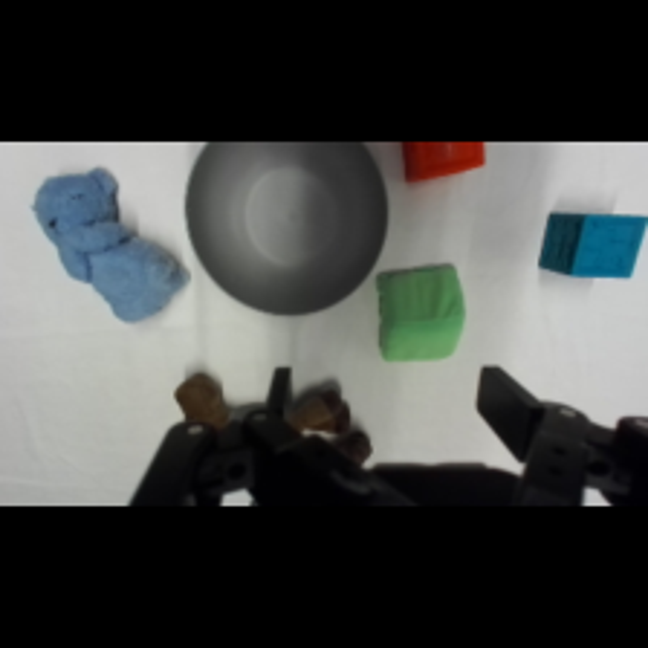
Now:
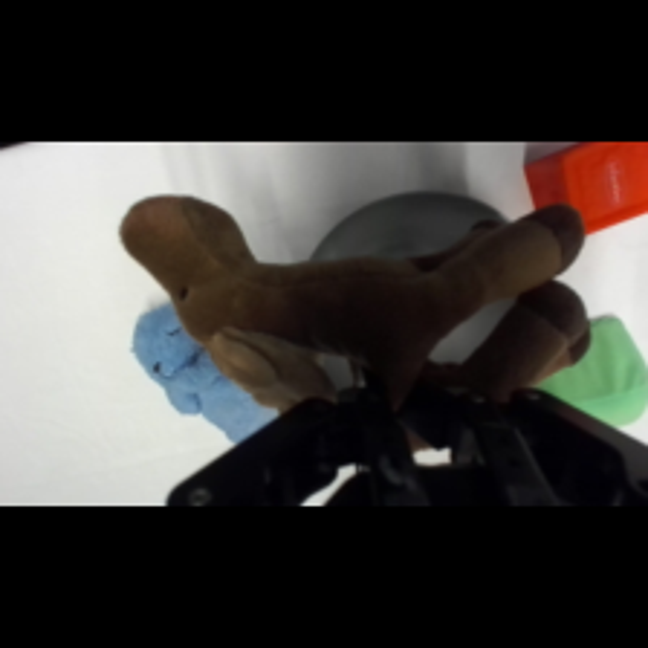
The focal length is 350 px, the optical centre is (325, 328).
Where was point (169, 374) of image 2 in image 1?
[63, 230]
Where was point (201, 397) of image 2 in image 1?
[91, 261]
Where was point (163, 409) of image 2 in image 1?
[57, 284]
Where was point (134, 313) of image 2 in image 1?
[44, 182]
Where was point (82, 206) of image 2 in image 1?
out of view
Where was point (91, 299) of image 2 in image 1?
[1, 158]
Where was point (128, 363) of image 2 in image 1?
[29, 230]
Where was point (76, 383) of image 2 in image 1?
out of view
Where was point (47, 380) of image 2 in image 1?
out of view
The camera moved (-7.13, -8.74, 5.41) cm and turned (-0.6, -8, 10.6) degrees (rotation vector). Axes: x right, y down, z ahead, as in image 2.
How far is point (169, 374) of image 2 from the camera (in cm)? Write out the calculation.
In image 1: (63, 230)
Lens distortion: small
Corrected for the turn = (63, 230) rotated by (0.6, 8, -10.6) degrees = (120, 276)
Disparity in y = 276 - 374 = -98 px
Pixels from centre = 276 - 328 = -52 px
Depth = (focal length * move down - pixels from centre * move ahead) / disparity = (350 * (-8.74) - (-52) * 5.41) / (-98) = (-3059 - (-281.32)) / (-98) = -2777.68 / (-98) = 28.3 cm
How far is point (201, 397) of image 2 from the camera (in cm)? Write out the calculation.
In image 1: (91, 261)
Lens distortion: small
Corrected for the turn = (91, 261) rotated by (0.6, 8, -10.6) degrees = (148, 299)
Disparity in y = 299 - 397 = -98 px
Pixels from centre = 299 - 328 = -29 px
Depth = (focal length * move down - pixels from centre * move ahead) / disparity = (350 * (-8.74) - (-29) * 5.41) / (-98) = (-3059 - (-156.89)) / (-98) = -2902.11 / (-98) = 29.6 cm
